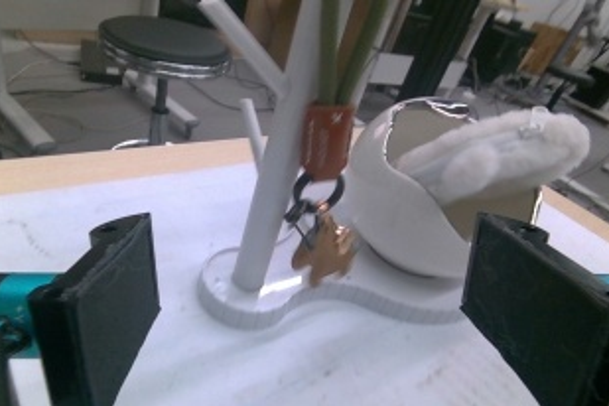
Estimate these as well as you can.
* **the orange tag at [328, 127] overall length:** 35mm
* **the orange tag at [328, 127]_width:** 21mm
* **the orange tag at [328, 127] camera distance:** 186mm
